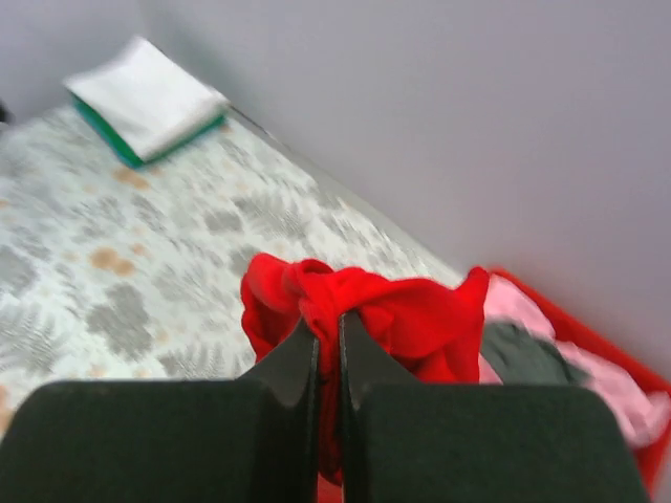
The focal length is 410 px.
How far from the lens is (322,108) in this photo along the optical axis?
684mm

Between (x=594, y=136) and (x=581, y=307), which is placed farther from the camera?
(x=581, y=307)

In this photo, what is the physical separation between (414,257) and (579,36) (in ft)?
1.33

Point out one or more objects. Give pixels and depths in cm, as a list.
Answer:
- folded white t-shirt (148, 93): 77.9 cm
- cloth (398, 315): 13.4 cm

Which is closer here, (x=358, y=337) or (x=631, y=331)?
(x=358, y=337)

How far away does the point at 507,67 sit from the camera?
16.95 inches

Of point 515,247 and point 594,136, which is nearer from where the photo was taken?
point 594,136

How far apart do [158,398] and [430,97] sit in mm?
550

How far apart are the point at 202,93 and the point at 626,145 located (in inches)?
27.59

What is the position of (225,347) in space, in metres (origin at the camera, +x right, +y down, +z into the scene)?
(-0.161, 0.134, 0.604)

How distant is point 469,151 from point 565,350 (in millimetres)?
314

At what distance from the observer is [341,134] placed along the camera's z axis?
2.266ft

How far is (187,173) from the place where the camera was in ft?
2.54

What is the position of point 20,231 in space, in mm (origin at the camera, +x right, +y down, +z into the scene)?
(-529, -42, 683)

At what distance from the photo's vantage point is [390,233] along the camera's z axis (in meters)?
0.73

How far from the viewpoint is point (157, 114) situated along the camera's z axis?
2.492 ft

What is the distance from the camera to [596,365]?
1.855 feet

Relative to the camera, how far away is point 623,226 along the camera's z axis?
17.71 inches
